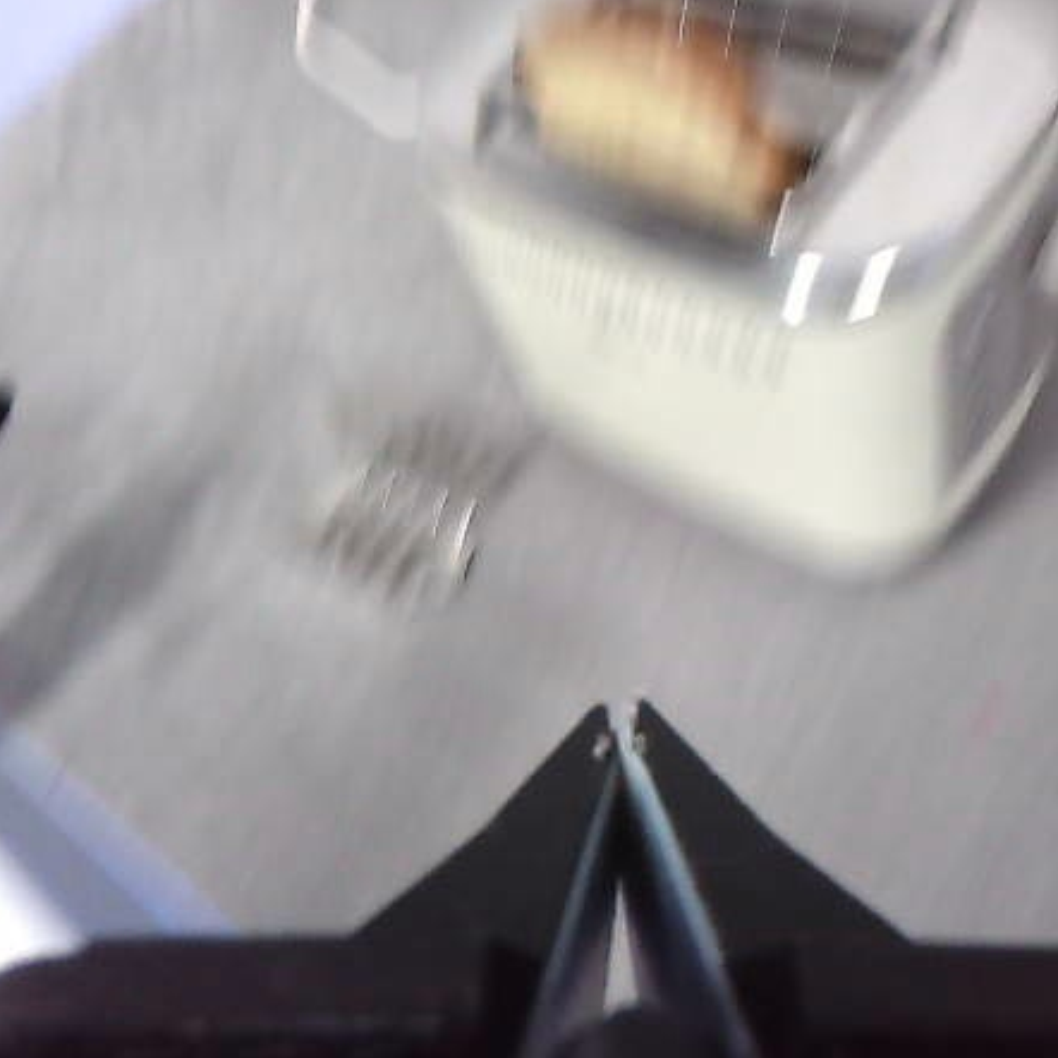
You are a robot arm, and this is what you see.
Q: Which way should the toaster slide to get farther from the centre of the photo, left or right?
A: right
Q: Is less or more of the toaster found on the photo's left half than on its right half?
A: less
